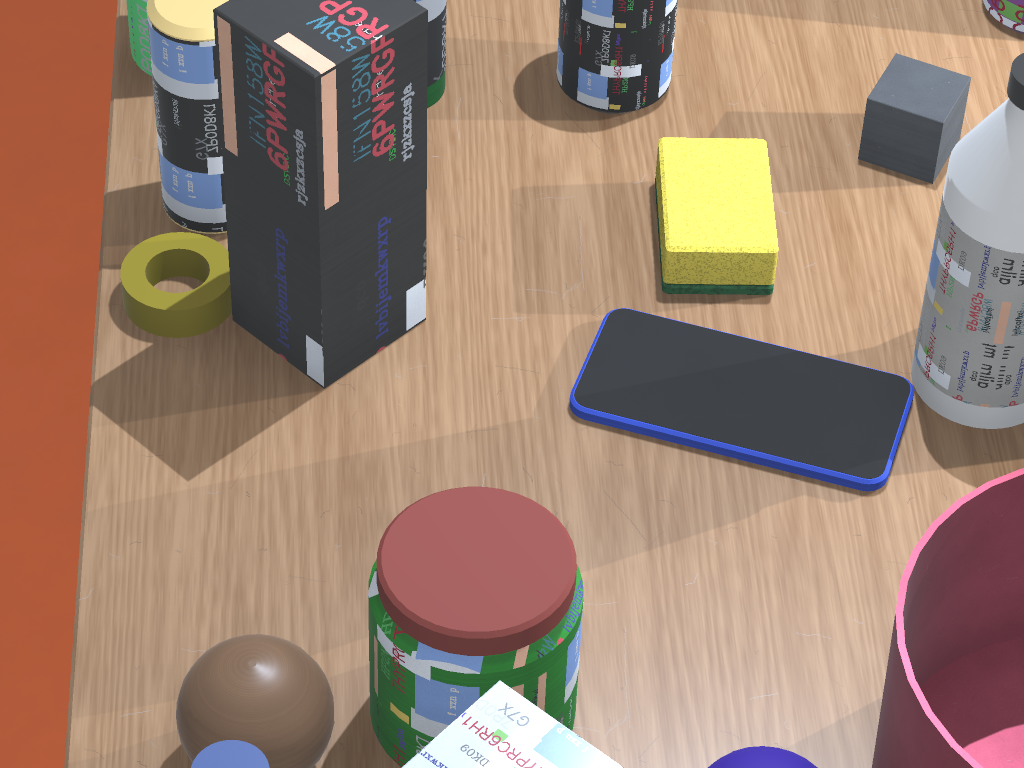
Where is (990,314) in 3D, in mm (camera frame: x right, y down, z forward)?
(223, -32, 1305)

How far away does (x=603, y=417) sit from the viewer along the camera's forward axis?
1348 millimetres

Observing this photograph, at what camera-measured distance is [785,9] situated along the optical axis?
1583 millimetres

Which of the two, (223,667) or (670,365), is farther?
(670,365)

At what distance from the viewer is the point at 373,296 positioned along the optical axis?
135.3 centimetres

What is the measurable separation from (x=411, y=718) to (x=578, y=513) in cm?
17.9

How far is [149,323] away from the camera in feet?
4.54

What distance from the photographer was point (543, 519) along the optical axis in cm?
116.8

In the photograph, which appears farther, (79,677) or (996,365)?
(996,365)

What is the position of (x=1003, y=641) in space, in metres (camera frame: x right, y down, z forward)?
(0.221, 0.116, 1.260)

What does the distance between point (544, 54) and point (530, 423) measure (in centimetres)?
28.1

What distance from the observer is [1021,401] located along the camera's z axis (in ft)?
4.42

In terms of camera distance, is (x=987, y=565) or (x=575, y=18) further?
(x=575, y=18)

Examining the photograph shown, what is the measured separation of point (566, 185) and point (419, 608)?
0.40 meters

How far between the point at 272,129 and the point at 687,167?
25.8 cm

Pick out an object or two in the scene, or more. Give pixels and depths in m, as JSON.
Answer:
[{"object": "sponge", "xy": [715, 216], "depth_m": 1.412}, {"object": "phone", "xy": [743, 399], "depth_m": 1.356}]

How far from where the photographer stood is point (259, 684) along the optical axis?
115.5cm

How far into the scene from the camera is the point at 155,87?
138.5 centimetres
